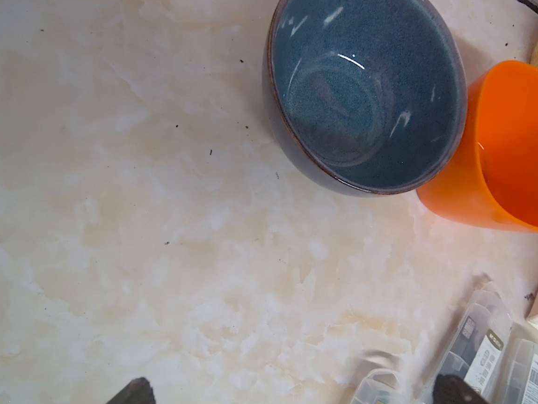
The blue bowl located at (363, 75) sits 23.0 centimeters from the gripper's fingertips.
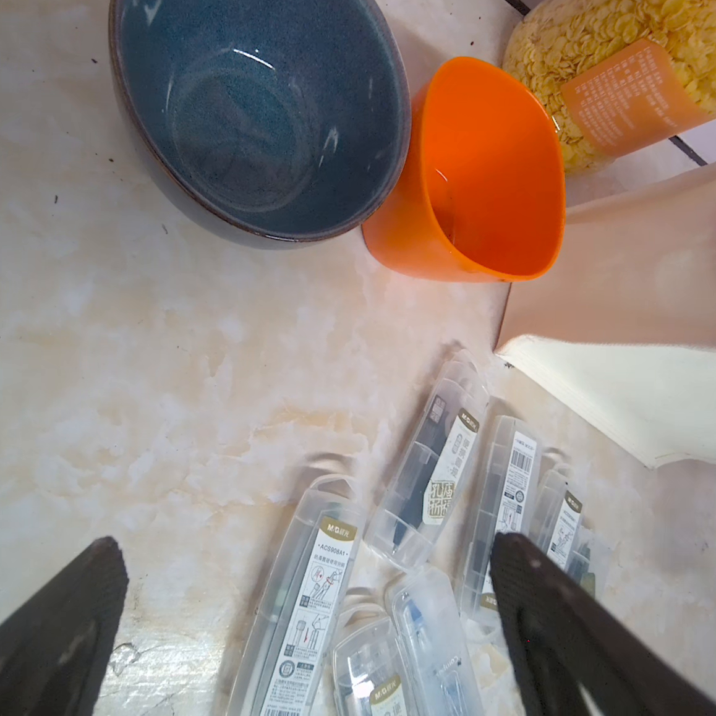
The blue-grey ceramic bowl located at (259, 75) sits 23.2 centimeters from the gripper's fingertips.
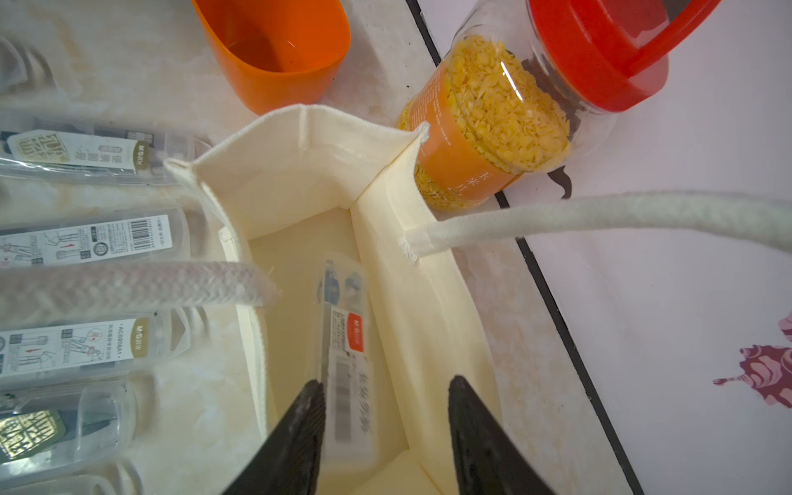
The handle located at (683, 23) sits 21.4 centimeters from the gripper's fingertips.
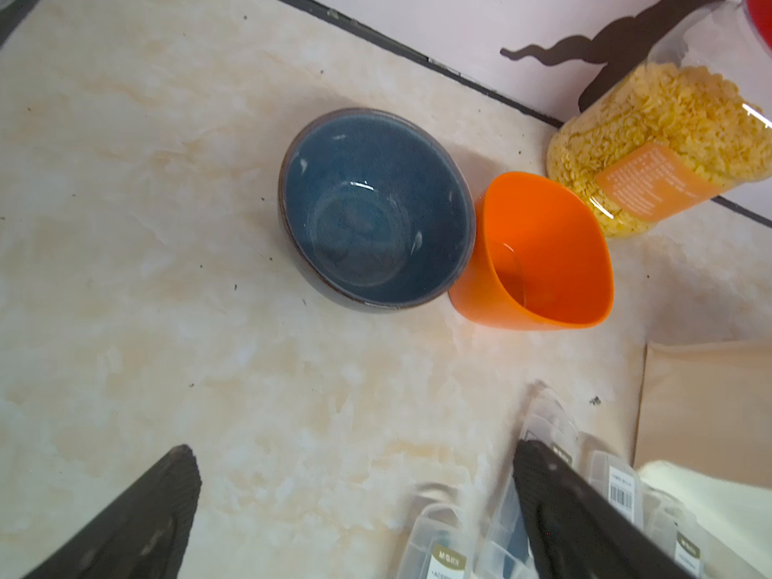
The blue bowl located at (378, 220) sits 22.0 centimeters from the gripper's fingertips.
